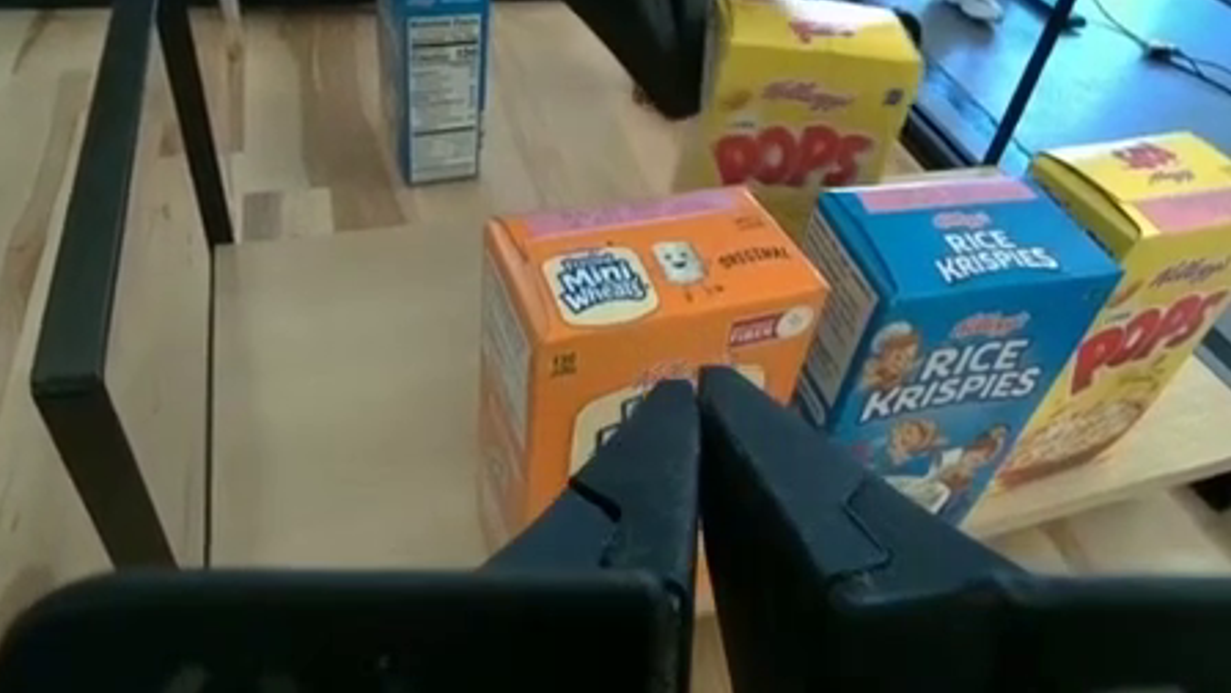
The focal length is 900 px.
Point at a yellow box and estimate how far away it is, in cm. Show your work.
Location: (814, 64)
Edge pixels: (707, 92), (898, 135)
Apparent size = √((898 - 707)² + (135 - 92)²) = 196 px
True size ≈ 6.5 cm
Depth = focal length · true size / apparent size = 900 · 6.5 / 196 = 29.8 cm
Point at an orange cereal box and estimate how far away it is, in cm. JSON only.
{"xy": [638, 290], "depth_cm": 20.1}
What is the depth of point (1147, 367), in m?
0.298
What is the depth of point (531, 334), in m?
0.194
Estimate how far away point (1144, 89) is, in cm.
278.1
